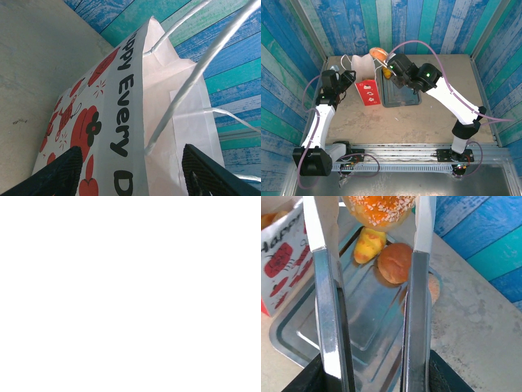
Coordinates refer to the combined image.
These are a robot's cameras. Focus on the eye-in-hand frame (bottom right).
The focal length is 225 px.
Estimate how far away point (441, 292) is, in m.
0.56
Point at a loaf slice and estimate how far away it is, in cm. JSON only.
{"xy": [435, 289], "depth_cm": 49.5}
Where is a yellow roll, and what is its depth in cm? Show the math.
Location: (368, 244)
Opposite edges: (356, 243), (381, 250)
Size in the image = sqrt((381 - 356)**2 + (250 - 243)**2) = 26 px
Physical size ~ 5.7 cm
Depth = focal length * physical size / size in the image = 225 * 5.7 / 26 = 49.3 cm
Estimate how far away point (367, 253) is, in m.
0.49
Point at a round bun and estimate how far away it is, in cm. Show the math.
Location: (395, 262)
Opposite edges: (389, 282), (398, 242)
Size in the image = sqrt((398 - 389)**2 + (282 - 242)**2) = 41 px
Physical size ~ 9.4 cm
Depth = focal length * physical size / size in the image = 225 * 9.4 / 41 = 51.6 cm
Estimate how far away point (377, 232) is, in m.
0.50
